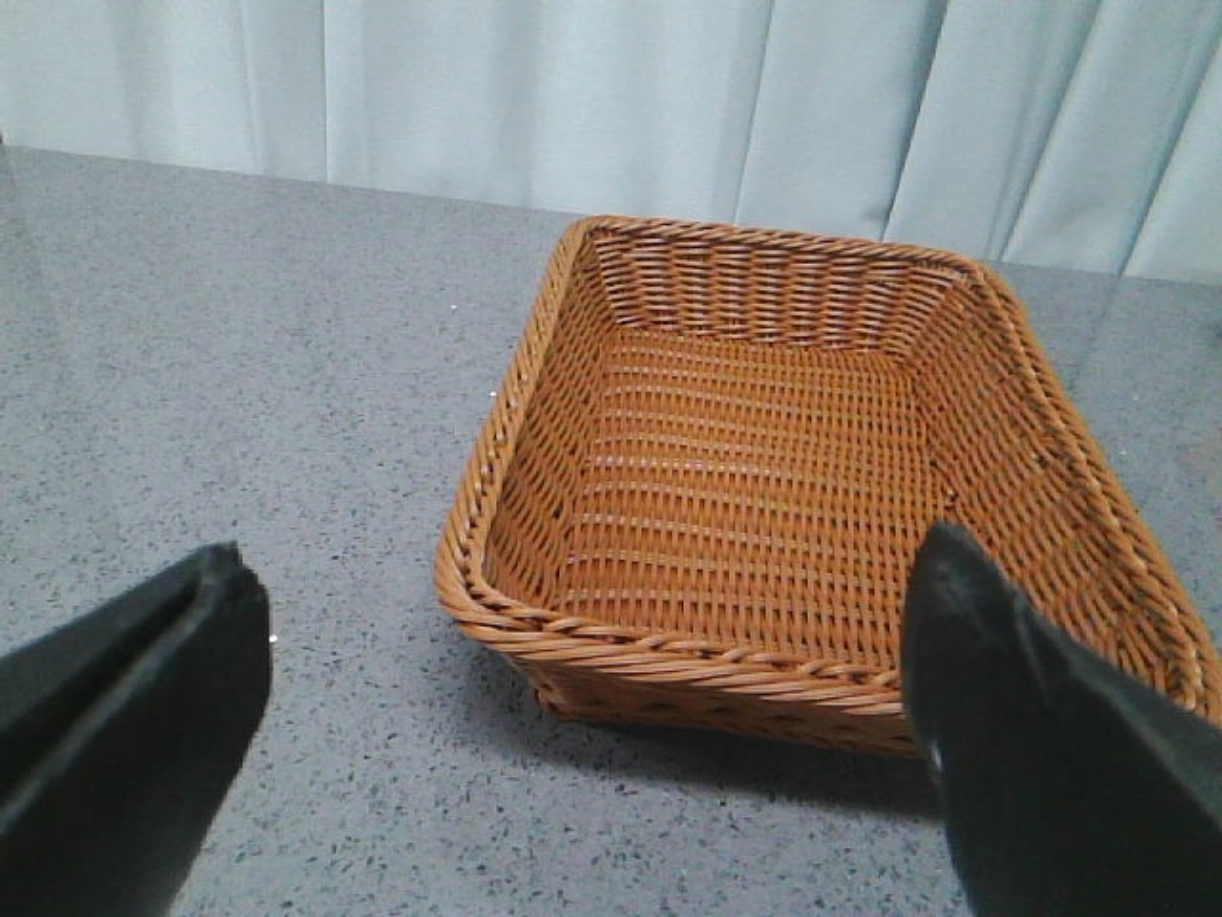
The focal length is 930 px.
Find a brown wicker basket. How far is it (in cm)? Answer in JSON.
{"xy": [764, 461], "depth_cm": 44.7}
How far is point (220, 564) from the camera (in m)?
0.090
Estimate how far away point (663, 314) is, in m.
0.548
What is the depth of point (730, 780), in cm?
30.9
